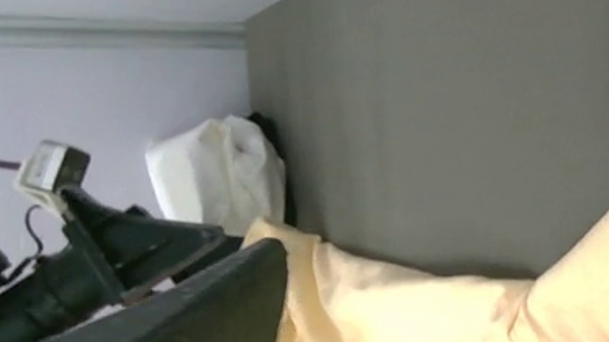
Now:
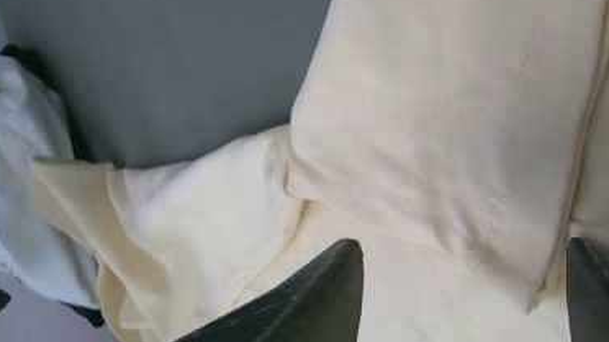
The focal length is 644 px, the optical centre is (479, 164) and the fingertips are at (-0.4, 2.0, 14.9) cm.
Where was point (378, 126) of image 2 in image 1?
out of view
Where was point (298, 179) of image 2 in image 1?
[524, 329]
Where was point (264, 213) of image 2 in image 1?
out of view
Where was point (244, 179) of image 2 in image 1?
[469, 310]
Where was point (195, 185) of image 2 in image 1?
[416, 296]
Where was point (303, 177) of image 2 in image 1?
[530, 330]
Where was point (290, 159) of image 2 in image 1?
[521, 312]
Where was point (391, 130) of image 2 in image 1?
out of view
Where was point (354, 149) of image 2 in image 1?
[584, 325]
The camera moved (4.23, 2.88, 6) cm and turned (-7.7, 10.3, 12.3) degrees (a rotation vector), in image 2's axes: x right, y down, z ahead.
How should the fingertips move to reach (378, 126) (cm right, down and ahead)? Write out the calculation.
Same point in image 1: out of view, so can't triangulate
Depth ≈ 18.6 cm
Right of the camera = (x - centre x) × depth / focal length = (378 - 479) × 18.6 / 644 = -2.9 cm
Down from the camera = (y - centre y) × depth / focal length = (126 - 164) × 18.6 / 644 = -1.1 cm
Offset = (right, down, depth) - fingertips = (-2.9, -1.1, 18.6) - (-0.4, 2.0, 14.9) = (-2.5, -3.1, 3.7) cm
Between the fingers? no
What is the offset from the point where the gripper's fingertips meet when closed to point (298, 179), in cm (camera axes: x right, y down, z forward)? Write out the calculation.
Same point in image 1: (524, 329)
Lens distortion: small
Corrected for the turn = (524, 329) rotated by (7.7, -10.3, -12.3) degrees = (433, 239)
Parallax in x = 433 - 298 = 135 px
Pixels from centre = 433 - 479 = -46 px
Depth = (focal length × move right - pixels from centre × move ahead) / parallax = (644 × 4.23 - (-46) × 6) / 135 = (2724.12 - (-276)) / 135 = 3000.12 / 135 = 22.2 cm
Right of the camera = (x - centre x) × depth / focal length = (298 - 479) × 22.2 / 644 = -6.2 cm
Down from the camera = (y - centre y) × depth / focal length = (179 - 164) × 22.2 / 644 = 0.5 cm
Offset = (right, down, depth) - fingertips = (-6.2, 0.5, 22.2) - (-0.4, 2.0, 14.9) = (-5.8, -1.5, 7.3) cm
Between the fingers? no
